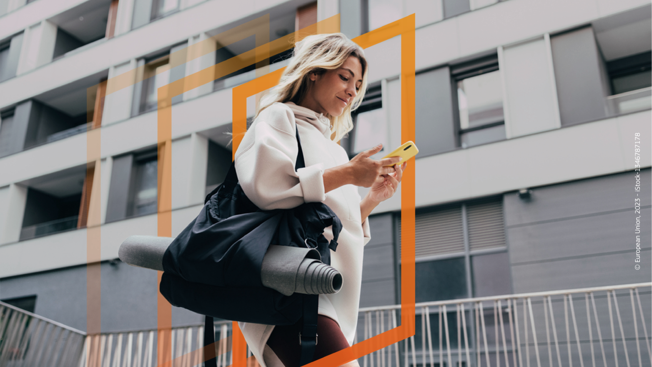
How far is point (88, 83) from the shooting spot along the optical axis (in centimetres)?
1195

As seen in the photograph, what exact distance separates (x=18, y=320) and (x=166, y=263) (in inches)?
282

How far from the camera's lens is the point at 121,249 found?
110 centimetres

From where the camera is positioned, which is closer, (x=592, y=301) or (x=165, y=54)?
(x=592, y=301)

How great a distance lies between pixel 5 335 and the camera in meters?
6.59

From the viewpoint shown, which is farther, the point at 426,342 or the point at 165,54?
the point at 165,54

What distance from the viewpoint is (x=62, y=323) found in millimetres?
9883

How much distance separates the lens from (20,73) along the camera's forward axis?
12.8m

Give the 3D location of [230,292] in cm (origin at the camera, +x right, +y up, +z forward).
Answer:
(-18, -21, 94)

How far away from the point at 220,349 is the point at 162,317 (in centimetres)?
232

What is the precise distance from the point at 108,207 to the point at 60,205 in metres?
3.31

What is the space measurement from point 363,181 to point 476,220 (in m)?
6.03

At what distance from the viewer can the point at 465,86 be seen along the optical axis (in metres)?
7.62

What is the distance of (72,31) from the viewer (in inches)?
523

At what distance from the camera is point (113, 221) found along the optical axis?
9.91 meters

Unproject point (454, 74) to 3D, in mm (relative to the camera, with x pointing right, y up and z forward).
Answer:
(1956, 1661, 7637)

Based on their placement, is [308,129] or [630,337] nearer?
[308,129]

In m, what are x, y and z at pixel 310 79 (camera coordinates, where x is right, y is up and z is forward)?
(-0.04, 0.27, 1.30)

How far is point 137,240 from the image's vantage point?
1.10 m

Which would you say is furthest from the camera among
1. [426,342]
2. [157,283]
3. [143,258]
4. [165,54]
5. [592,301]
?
[165,54]

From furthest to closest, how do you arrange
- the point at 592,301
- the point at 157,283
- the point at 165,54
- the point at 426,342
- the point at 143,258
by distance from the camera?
the point at 165,54
the point at 157,283
the point at 426,342
the point at 592,301
the point at 143,258

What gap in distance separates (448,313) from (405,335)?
4.62 meters

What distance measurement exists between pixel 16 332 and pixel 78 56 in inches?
299
